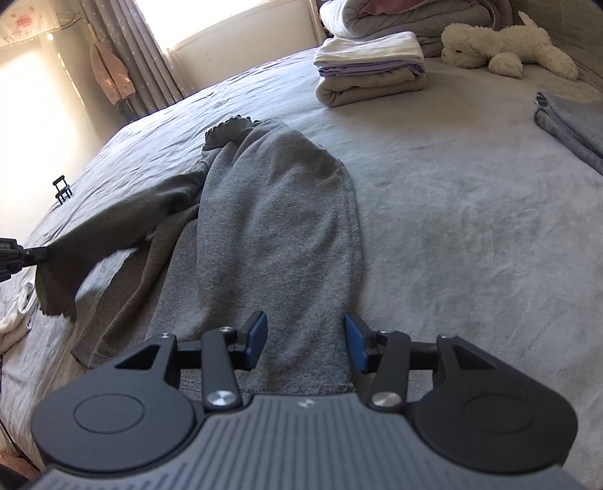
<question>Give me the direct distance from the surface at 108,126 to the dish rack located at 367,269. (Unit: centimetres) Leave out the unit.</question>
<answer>not found</answer>
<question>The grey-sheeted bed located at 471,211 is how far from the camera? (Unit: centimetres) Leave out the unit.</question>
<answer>19.7</answer>
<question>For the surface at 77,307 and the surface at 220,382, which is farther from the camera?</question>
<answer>surface at 77,307</answer>
